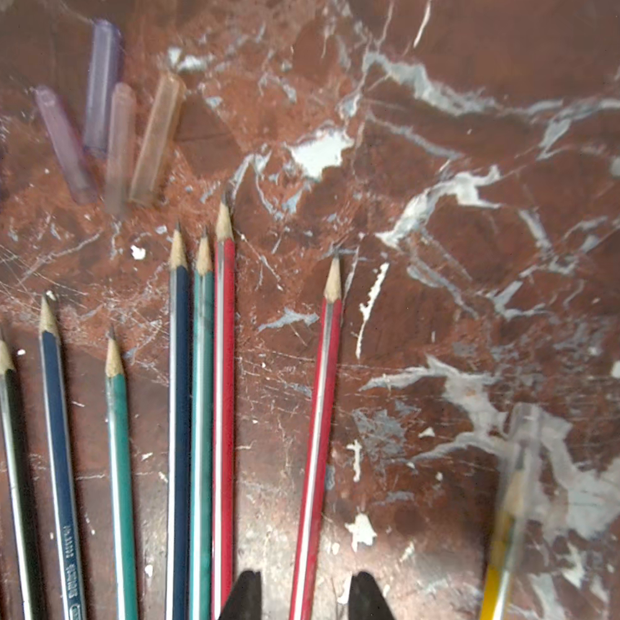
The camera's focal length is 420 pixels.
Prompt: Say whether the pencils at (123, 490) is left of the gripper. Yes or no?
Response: Yes

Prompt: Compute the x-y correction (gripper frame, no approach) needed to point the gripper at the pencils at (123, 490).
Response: It's 7 cm left and 3 cm down.

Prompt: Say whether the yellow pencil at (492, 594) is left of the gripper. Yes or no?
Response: No

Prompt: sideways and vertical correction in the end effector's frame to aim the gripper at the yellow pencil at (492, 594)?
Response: It's 6 cm right and 4 cm down.

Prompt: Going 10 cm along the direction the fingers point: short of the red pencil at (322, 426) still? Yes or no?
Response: No

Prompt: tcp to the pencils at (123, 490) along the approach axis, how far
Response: 6 cm from the fingertips.

